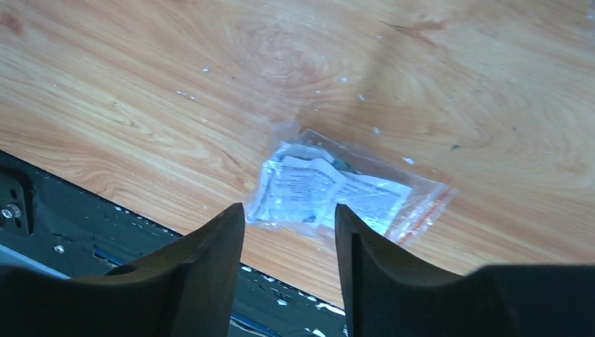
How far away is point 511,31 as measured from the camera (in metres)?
0.148

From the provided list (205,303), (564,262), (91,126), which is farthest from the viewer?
(91,126)

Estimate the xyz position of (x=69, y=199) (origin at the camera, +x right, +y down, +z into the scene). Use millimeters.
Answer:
(-200, 27, 281)

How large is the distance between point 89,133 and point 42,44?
0.065m

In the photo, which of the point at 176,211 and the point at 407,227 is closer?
the point at 407,227

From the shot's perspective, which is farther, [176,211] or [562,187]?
[176,211]

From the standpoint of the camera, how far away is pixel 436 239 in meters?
0.206

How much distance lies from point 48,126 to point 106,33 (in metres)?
0.102

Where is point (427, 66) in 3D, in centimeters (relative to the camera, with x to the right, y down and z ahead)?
(6.7, -5.3, 16.4)

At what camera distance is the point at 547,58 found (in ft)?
0.490

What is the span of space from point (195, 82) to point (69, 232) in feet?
0.686

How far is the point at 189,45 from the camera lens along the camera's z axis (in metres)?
0.192

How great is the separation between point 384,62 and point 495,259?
143 mm

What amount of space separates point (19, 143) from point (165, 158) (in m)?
0.140

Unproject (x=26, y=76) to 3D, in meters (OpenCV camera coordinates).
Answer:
(-0.197, -0.067, 0.234)

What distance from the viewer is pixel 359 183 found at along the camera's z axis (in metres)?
0.196

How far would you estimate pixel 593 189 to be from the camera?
169mm

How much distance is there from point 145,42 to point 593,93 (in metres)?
0.244

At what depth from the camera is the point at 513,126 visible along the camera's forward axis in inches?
6.51

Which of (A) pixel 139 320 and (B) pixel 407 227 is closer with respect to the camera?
(A) pixel 139 320

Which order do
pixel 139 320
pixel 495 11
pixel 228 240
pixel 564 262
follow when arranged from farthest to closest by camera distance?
pixel 564 262 → pixel 495 11 → pixel 228 240 → pixel 139 320

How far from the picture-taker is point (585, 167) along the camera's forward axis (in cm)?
16.5

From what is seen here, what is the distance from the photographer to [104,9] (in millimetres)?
196
